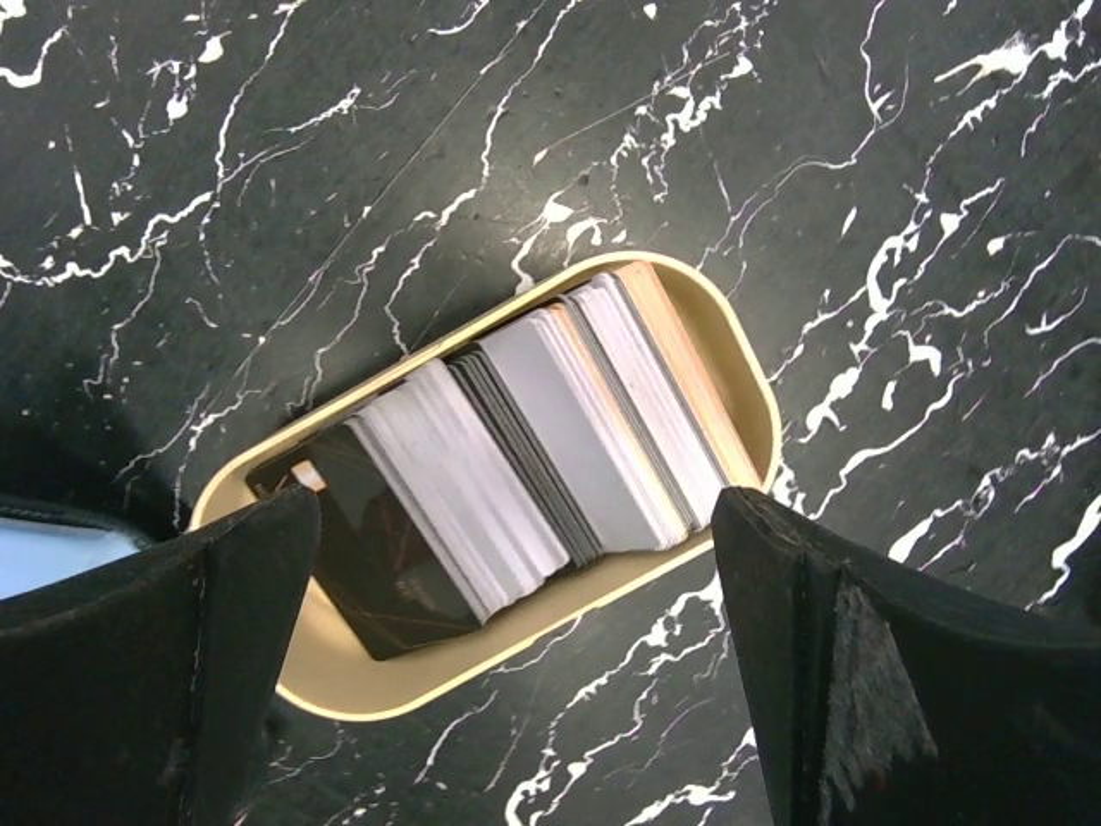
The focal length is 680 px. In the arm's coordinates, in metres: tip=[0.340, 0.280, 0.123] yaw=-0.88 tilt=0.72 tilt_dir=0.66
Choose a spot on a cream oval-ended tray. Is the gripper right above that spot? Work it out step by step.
Cream oval-ended tray: pixel (396, 680)
Spot straight below the gripper: (512, 436)
Error right in the picture: about -0.042 m
Error up in the picture: about -0.091 m
Picture right, in the arm's axes = (cos(yaw), sin(yaw)) = (cos(-0.88), sin(-0.88)) = (0.637, -0.771)
Picture up, in the arm's axes = (-sin(yaw), cos(yaw)) = (0.771, 0.637)
Move = error right * picture right + error up * picture up = -0.042 * (0.637, -0.771) + (-0.091) * (0.771, 0.637) = (-0.097, -0.026) m
Goal = tip + move = (0.340, 0.280) + (-0.097, -0.026) = (0.243, 0.254) m
Distance to move = sqrt((-0.097)^2 + (-0.026)^2) = 0.100 m
Lined up (within 0.02 m)? 0.100 >= 0.02, so no
